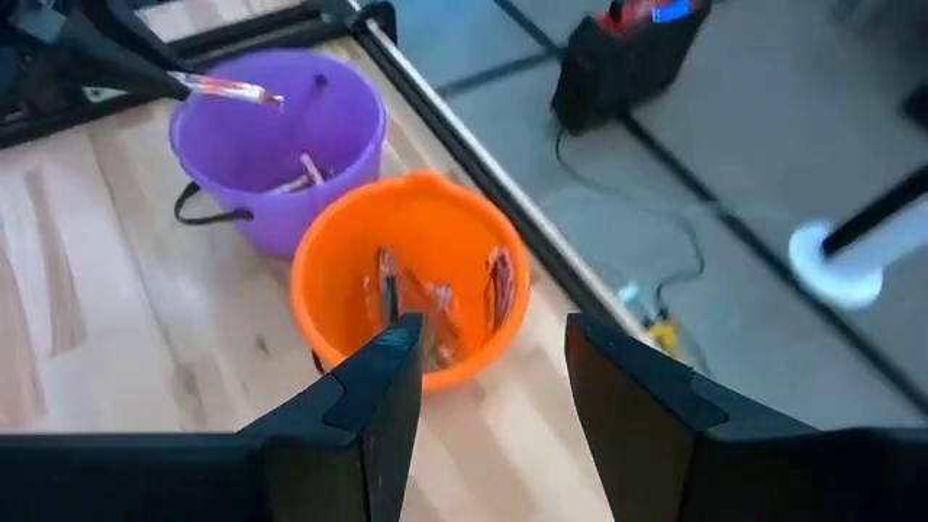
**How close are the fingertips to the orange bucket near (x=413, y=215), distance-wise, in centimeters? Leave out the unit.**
29.3

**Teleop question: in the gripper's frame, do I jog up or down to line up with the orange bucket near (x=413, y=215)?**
down

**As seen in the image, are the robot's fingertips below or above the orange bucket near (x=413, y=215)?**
below

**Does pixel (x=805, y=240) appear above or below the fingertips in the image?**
above

